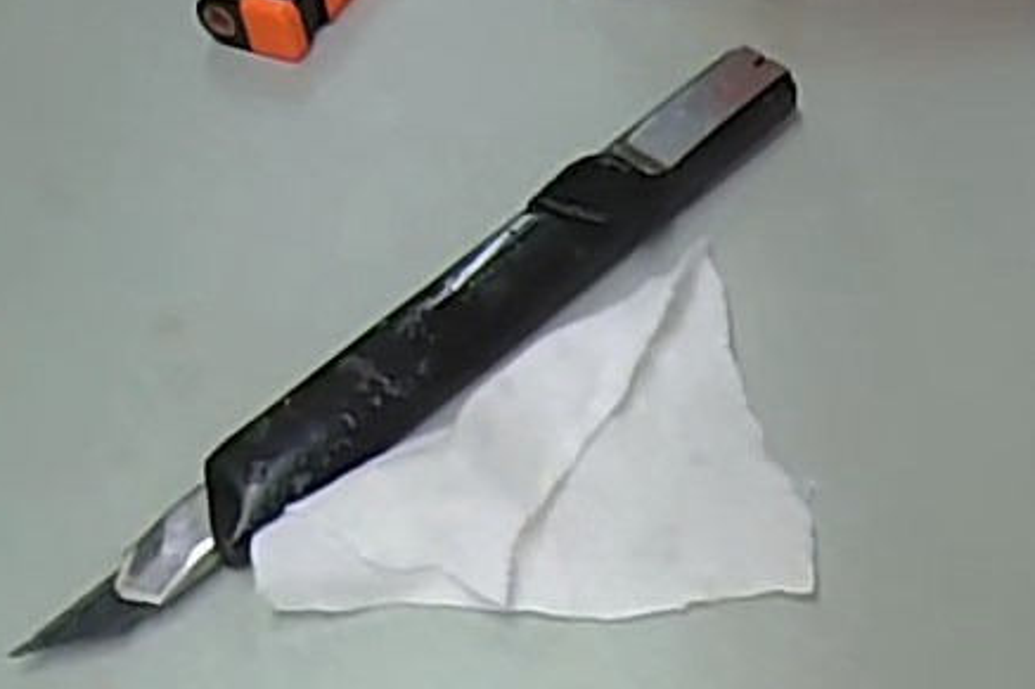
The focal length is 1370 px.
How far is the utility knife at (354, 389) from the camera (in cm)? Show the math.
Edge pixels: (29, 654), (774, 59)
Real size parallel to the image plane ≈ 14.6 cm
Size in pixels = sqrt((774 - 29)^2 + (654 - 59)^2) = 953 px
Depth = focal length * real size / size in pixels = 1370 * 14.6 / 953 = 21.0 cm
